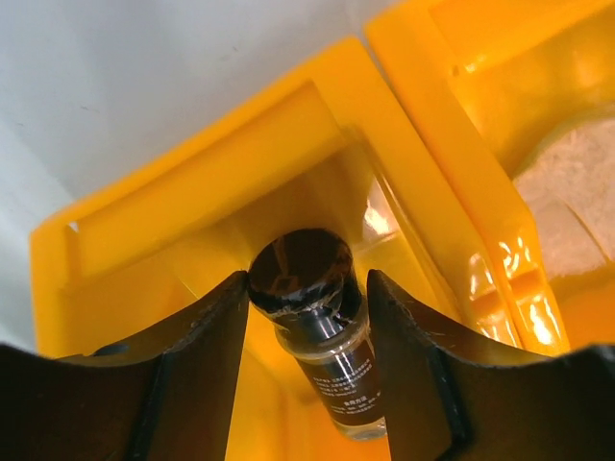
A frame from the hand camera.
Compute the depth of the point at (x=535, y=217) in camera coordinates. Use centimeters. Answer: 15.3
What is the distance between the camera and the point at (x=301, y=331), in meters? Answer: 0.129
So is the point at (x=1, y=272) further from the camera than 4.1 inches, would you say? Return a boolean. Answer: true
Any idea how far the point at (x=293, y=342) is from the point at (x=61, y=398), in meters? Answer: 0.098
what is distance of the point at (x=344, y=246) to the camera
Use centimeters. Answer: 13.5
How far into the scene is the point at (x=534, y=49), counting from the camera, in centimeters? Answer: 12.2
